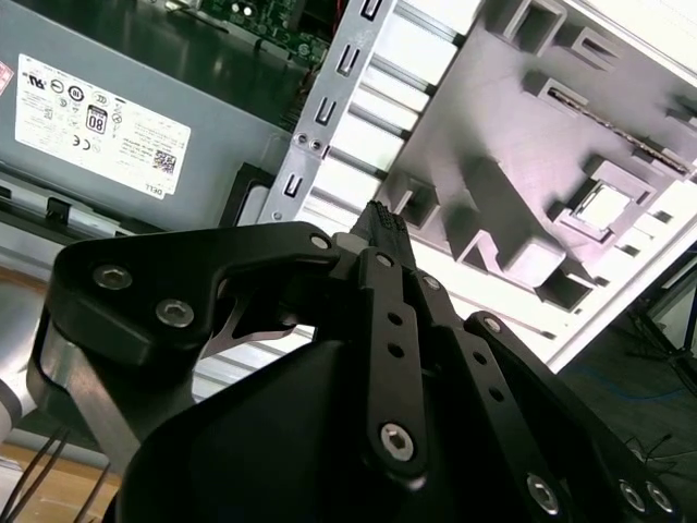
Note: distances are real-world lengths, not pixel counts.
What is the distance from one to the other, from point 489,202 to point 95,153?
0.838 ft

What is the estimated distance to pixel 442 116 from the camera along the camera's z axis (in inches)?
13.49

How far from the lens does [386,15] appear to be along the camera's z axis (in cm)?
16.1

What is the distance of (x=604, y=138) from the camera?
0.346 meters

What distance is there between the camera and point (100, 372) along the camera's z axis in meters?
0.071

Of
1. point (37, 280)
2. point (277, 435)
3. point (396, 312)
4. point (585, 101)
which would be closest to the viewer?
point (277, 435)

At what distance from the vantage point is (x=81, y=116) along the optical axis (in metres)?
0.200

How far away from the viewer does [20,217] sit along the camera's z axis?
21.4 cm

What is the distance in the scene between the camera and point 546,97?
308 mm

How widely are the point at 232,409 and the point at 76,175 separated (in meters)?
0.202

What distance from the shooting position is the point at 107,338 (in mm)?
70

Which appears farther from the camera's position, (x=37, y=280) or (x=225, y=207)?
(x=37, y=280)

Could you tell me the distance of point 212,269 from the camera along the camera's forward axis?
8.9cm

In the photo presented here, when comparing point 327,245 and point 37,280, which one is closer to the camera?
point 327,245

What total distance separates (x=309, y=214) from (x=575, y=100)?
0.232 m

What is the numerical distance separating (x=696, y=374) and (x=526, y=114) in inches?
45.53

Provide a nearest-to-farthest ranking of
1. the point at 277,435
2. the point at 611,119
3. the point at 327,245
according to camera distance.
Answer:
the point at 277,435
the point at 327,245
the point at 611,119

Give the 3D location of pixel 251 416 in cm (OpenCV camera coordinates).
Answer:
(-1.5, 2.4, 6.5)

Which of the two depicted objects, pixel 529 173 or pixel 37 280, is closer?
pixel 529 173

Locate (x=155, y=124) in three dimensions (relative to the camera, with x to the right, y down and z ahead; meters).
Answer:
(-0.090, -0.063, 0.201)

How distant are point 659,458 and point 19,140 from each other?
98.40 inches

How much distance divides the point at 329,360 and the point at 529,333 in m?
0.437

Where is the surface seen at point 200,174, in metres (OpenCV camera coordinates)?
(-0.073, -0.042, 0.213)
